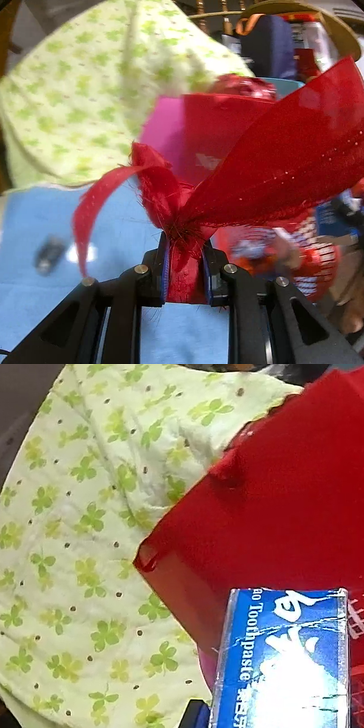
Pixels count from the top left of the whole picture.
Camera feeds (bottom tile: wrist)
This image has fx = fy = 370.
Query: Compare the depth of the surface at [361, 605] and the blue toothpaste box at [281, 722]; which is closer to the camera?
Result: The closer one is the blue toothpaste box at [281, 722].
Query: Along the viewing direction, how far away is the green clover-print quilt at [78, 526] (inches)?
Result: Close to 50.0 inches.
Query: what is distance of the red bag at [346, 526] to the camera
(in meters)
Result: Maybe 0.231 meters.
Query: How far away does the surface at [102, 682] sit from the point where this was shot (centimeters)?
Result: 112.4 centimeters or so.
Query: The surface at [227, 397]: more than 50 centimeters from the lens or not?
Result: yes
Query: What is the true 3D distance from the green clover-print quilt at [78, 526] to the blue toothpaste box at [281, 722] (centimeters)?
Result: About 125.3 centimeters, straight-line.
